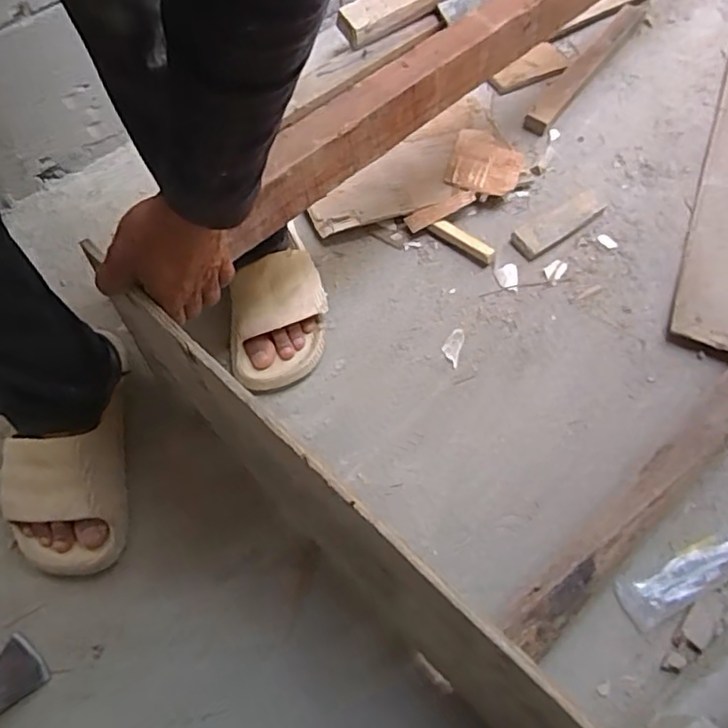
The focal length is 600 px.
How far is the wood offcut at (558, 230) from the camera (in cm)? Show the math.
Edges: (516, 249), (597, 195)
Actual size ≈ 14.1 cm
Size in pixels = √((597 − 516)² + (249 − 195)²) = 97 px
Distance from the camera = focal length × actual size / size in pixels = 600 × 14.1 / 97 = 87.2 cm
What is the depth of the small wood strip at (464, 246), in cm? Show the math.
Edges: (432, 223), (493, 261)
Actual size ≈ 10.1 cm
Size in pixels = √((493 − 432)² + (261 − 223)²) = 72 px
Distance from the camera = focal length × actual size / size in pixels = 600 × 10.1 / 72 = 84.2 cm
